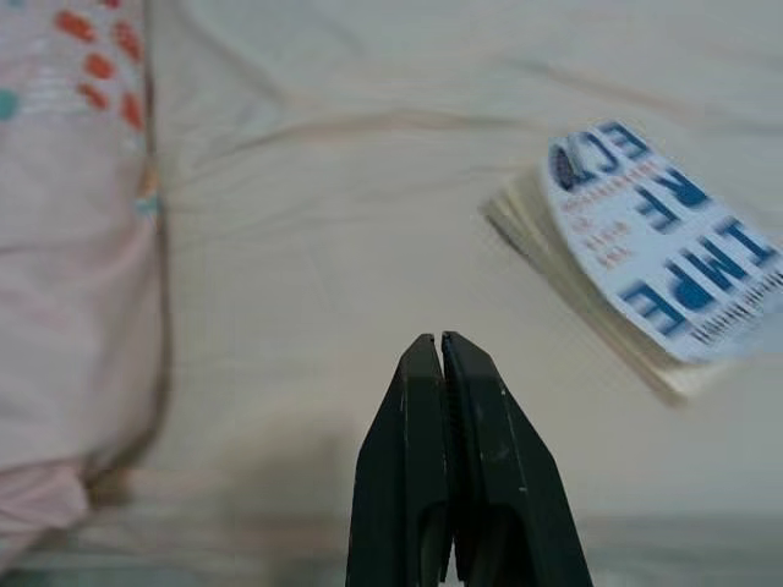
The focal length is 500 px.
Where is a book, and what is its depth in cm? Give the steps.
Pixel: (647, 263)
Opposite edges: (548, 148), (748, 347)
Span in pixels = √((748 − 548)² + (347 − 148)²) = 282 px
Real span ≈ 18.0 cm
Distance = focal length × real span / span in pixels = 500 × 18.0 / 282 = 31.9 cm
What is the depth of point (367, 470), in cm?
7.1
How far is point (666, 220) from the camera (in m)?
0.360
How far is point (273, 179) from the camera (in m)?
0.437
